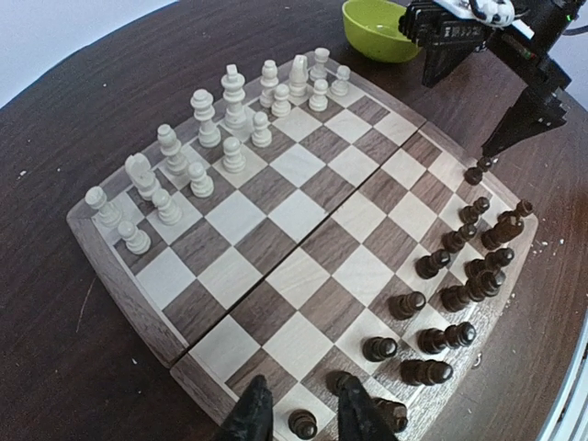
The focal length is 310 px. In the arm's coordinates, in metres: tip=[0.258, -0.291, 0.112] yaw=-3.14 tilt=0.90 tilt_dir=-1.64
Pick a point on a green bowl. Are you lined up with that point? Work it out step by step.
Green bowl: at (370, 20)
Spot straight below the gripper: (294, 383)
Gap right in the image ≈ 0.091 m
Gap up in the image ≈ 0.406 m
Image right, in the arm's axes = (cos(yaw), sin(yaw)) = (cos(-3.14), sin(-3.14)) = (-1.000, -0.002)
Image up, in the arm's axes = (-sin(yaw), cos(yaw)) = (0.002, -1.000)
Move = gap right × image right + gap up × image up = 0.091 × (-1.000, -0.002) + 0.406 × (0.002, -1.000) = (-0.090, -0.406) m
Target = tip + move = (0.258, -0.291) + (-0.090, -0.406) = (0.168, -0.697) m
Length of the move = √((-0.090)² + (-0.406)²) = 0.416 m
Lined up (within 0.02 m)? 0.416 ≥ 0.02, so no
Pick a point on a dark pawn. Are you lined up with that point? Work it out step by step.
Dark pawn: at (417, 372)
Spot straight below the gripper: (294, 383)
Gap right in the image ≈ 0.068 m
Gap up in the image ≈ 0.003 m
Image right, in the arm's axes = (cos(yaw), sin(yaw)) = (cos(-3.14), sin(-3.14)) = (-1.000, -0.002)
Image up, in the arm's axes = (-sin(yaw), cos(yaw)) = (0.002, -1.000)
Move = gap right × image right + gap up × image up = 0.068 × (-1.000, -0.002) + 0.003 × (0.002, -1.000) = (-0.068, -0.003) m
Target = tip + move = (0.258, -0.291) + (-0.068, -0.003) = (0.190, -0.294) m
Length of the move = √((-0.068)² + (-0.003)²) = 0.068 m
Lined up (within 0.02 m)? 0.068 ≥ 0.02, so no
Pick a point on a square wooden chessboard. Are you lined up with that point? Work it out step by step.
Square wooden chessboard: at (278, 270)
Spot straight below the gripper: (294, 383)
Gap right in the image ≈ -0.011 m
Gap up in the image ≈ 0.068 m
Image right, in the arm's axes = (cos(yaw), sin(yaw)) = (cos(-3.14), sin(-3.14)) = (-1.000, -0.002)
Image up, in the arm's axes = (-sin(yaw), cos(yaw)) = (0.002, -1.000)
Move = gap right × image right + gap up × image up = -0.011 × (-1.000, -0.002) + 0.068 × (0.002, -1.000) = (0.011, -0.068) m
Target = tip + move = (0.258, -0.291) + (0.011, -0.068) = (0.269, -0.359) m
Length of the move = √(0.011² + (-0.068)²) = 0.069 m
Lined up (within 0.02 m)? 0.069 ≥ 0.02, so no
